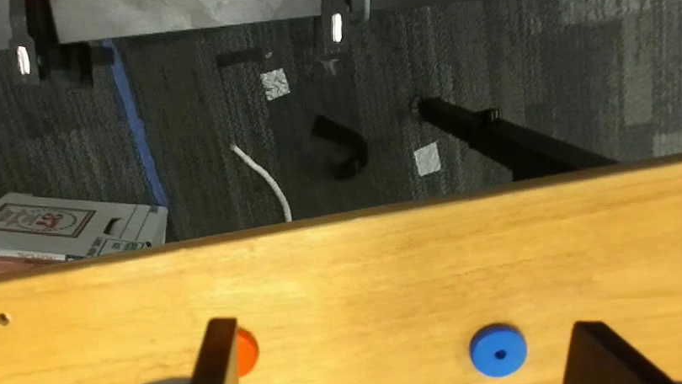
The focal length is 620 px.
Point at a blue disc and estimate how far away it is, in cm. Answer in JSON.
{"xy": [498, 344], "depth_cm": 41.5}
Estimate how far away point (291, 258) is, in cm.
40.1
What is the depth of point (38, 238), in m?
1.055
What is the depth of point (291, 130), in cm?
123.5
